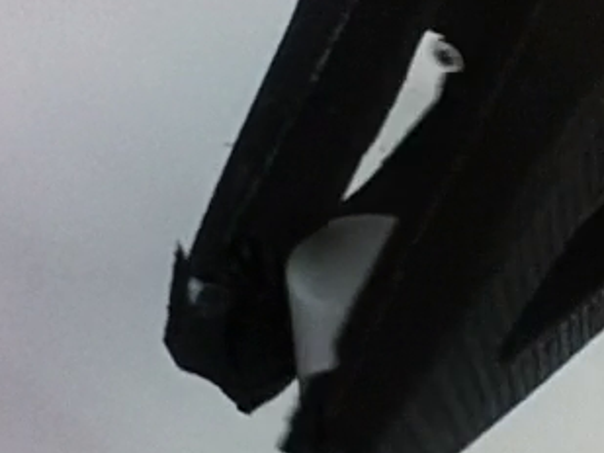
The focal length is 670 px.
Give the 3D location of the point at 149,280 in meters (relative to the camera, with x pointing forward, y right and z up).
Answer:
(0.394, -0.092, -0.032)

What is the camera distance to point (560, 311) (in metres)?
0.062

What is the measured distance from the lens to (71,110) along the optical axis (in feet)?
1.522

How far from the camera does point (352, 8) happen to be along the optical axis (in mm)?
62

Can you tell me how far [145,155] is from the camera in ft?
1.497

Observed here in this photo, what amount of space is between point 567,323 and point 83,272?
359 millimetres

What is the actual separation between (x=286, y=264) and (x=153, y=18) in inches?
21.34

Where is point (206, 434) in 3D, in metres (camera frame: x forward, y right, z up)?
(0.342, -0.052, -0.110)

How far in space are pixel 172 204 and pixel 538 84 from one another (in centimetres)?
40.3

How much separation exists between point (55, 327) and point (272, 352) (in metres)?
0.318

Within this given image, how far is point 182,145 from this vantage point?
1.548 feet

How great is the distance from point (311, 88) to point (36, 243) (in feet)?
1.199

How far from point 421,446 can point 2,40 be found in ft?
1.759

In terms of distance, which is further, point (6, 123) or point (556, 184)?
point (6, 123)

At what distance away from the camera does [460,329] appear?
0.155 feet

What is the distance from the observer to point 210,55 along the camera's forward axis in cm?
54.7

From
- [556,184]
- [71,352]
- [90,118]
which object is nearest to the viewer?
[556,184]

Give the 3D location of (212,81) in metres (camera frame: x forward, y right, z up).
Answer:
(0.525, -0.073, 0.117)

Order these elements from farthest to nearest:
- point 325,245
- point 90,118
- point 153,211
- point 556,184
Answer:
1. point 90,118
2. point 153,211
3. point 325,245
4. point 556,184

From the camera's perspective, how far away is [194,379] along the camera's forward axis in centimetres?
36.0

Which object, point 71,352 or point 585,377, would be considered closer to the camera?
point 71,352

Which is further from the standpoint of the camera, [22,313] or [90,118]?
[90,118]

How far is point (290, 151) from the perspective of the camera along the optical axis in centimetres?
6.3
